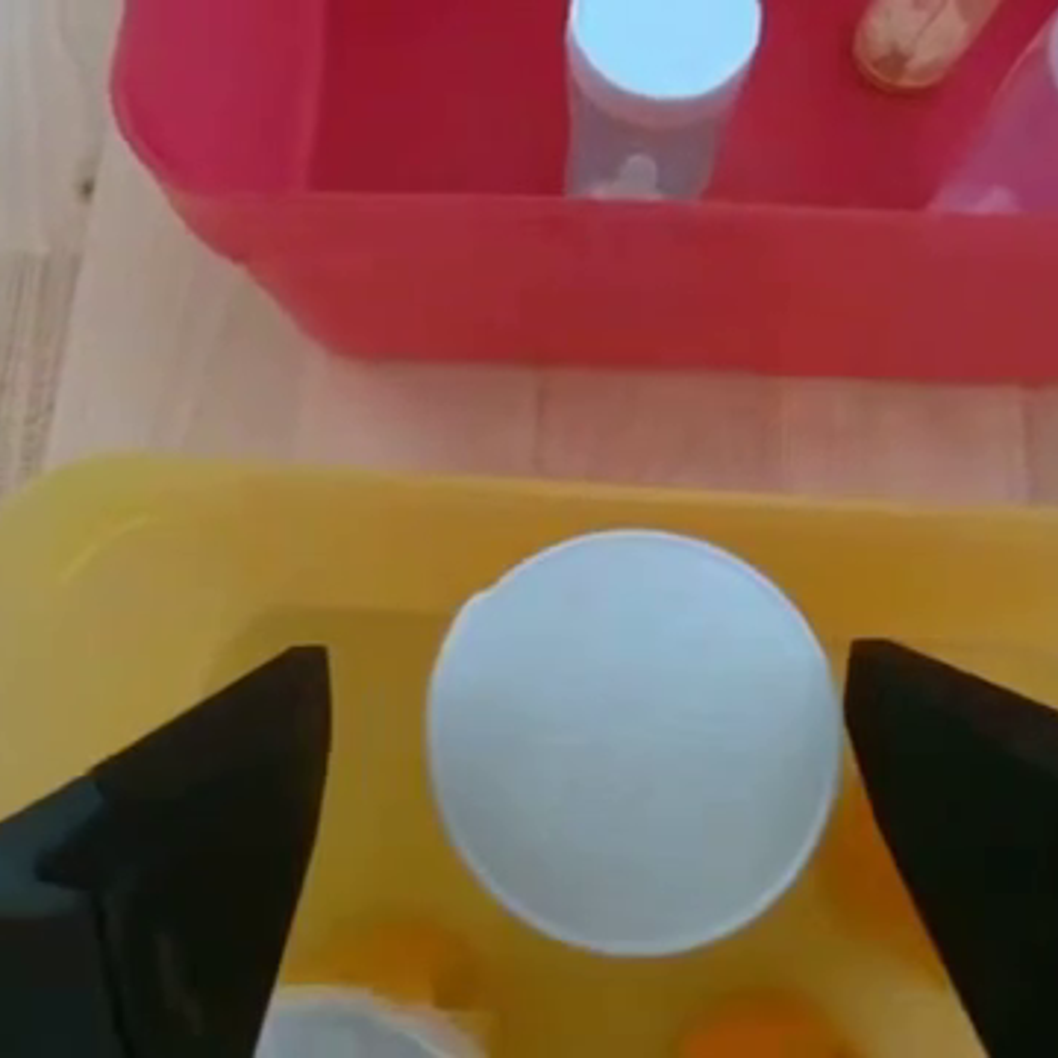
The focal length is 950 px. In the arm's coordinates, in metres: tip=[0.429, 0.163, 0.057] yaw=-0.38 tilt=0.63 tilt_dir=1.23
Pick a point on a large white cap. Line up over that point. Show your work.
Large white cap: at (636, 739)
Where the gripper would land: (601, 686)
Gap right in the image ~ 0.004 m
Gap up in the image ~ -0.007 m
Image right, in the arm's axes = (cos(yaw), sin(yaw)) = (cos(-0.38), sin(-0.38)) = (0.929, -0.371)
Image up, in the arm's axes = (-sin(yaw), cos(yaw)) = (0.371, 0.929)
Move = gap right * image right + gap up * image up = 0.004 * (0.929, -0.371) + (-0.007) * (0.371, 0.929) = (0.001, -0.008) m
Goal = tip + move = (0.429, 0.163) + (0.001, -0.008) = (0.430, 0.155) m
Distance to move = sqrt(0.001**2 + (-0.008)**2) = 0.008 m
Lined up before the move (within 0.02 m)? 0.008 < 0.02, so yes
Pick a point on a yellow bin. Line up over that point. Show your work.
Yellow bin: at (166, 559)
Where the gripper would land: (601, 686)
Gap right in the image ~ -0.059 m
Gap up in the image ~ 0.019 m
Image right, in the arm's axes = (cos(yaw), sin(yaw)) = (cos(-0.38), sin(-0.38)) = (0.929, -0.371)
Image up, in the arm's axes = (-sin(yaw), cos(yaw)) = (0.371, 0.929)
Move = gap right * image right + gap up * image up = -0.059 * (0.929, -0.371) + 0.019 * (0.371, 0.929) = (-0.048, 0.040) m
Goal = tip + move = (0.429, 0.163) + (-0.048, 0.040) = (0.381, 0.203) m
Distance to move = sqrt((-0.048)**2 + 0.040**2) = 0.062 m
Lined up before the move (within 0.02 m)? 0.062 >= 0.02, so no
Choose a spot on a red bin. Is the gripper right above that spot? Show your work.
Red bin: at (750, 251)
Where the gripper would land: (601, 686)
Gap right in the image ~ 0.022 m
Gap up in the image ~ 0.058 m
Image right, in the arm's axes = (cos(yaw), sin(yaw)) = (cos(-0.38), sin(-0.38)) = (0.929, -0.371)
Image up, in the arm's axes = (-sin(yaw), cos(yaw)) = (0.371, 0.929)
Move = gap right * image right + gap up * image up = 0.022 * (0.929, -0.371) + 0.058 * (0.371, 0.929) = (0.042, 0.046) m
Goal = tip + move = (0.429, 0.163) + (0.042, 0.046) = (0.471, 0.209) m
Distance to move = sqrt(0.042**2 + 0.046**2) = 0.062 m
Lined up (within 0.02 m)? 0.062 >= 0.02, so no
